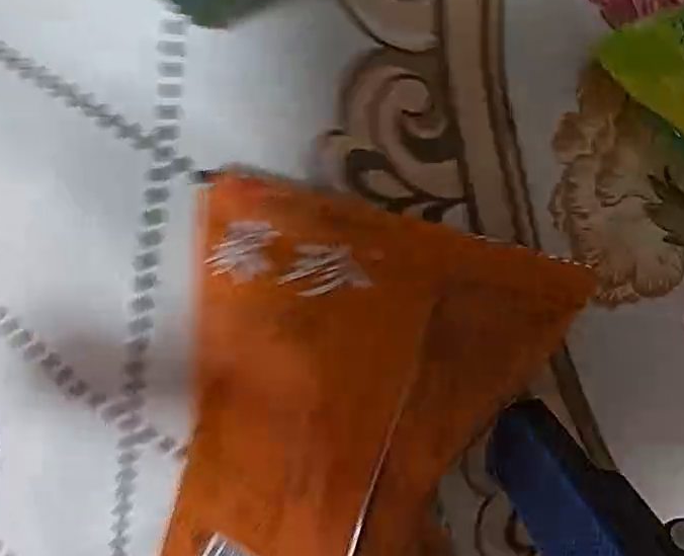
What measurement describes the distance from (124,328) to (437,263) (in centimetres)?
6.2

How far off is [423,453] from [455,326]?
0.024m

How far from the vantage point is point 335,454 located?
0.116 meters

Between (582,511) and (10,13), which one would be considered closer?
(582,511)

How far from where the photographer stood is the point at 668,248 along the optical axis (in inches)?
4.45

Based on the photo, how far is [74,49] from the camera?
0.115 metres

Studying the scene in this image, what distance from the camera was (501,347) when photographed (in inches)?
4.31

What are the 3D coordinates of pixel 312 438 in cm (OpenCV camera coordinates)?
(-0.5, 3.0, 11.6)

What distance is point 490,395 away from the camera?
0.110 meters

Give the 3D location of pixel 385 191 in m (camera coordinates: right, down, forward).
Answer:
(0.008, -0.016, 0.116)

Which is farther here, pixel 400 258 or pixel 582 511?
pixel 400 258

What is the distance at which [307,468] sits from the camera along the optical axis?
11.7 cm

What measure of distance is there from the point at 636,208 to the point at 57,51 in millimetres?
123

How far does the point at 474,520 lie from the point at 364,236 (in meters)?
0.063

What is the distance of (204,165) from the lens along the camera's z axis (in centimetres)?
11.7

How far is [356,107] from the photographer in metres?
0.116

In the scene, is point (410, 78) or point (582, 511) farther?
point (410, 78)

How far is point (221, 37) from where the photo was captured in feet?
0.379

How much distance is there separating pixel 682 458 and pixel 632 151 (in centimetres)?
6.5

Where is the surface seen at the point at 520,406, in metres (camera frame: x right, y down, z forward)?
(0.032, 0.023, 0.107)

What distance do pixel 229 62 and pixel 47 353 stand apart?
0.071m
